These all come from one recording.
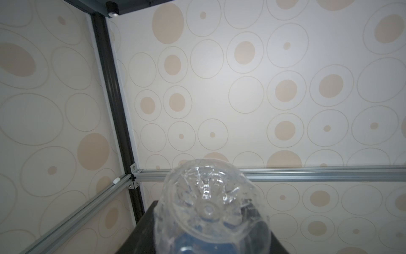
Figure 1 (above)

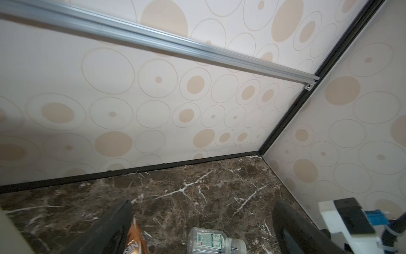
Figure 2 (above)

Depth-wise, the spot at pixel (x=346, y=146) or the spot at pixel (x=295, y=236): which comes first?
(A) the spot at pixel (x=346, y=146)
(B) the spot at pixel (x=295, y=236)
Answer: (B)
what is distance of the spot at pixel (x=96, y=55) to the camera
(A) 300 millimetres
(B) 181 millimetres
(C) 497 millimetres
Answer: (A)
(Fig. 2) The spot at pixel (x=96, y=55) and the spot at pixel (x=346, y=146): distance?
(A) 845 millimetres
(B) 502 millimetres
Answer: (A)
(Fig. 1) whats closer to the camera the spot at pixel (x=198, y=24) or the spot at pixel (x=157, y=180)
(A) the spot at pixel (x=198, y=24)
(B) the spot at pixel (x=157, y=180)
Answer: (A)
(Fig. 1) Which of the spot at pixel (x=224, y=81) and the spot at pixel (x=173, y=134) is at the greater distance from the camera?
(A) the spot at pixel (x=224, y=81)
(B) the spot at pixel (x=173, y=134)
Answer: (B)
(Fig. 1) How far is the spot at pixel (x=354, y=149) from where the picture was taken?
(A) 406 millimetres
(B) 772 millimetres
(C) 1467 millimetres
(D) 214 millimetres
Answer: (A)
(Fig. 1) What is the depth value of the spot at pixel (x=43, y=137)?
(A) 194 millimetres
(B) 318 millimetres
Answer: (B)
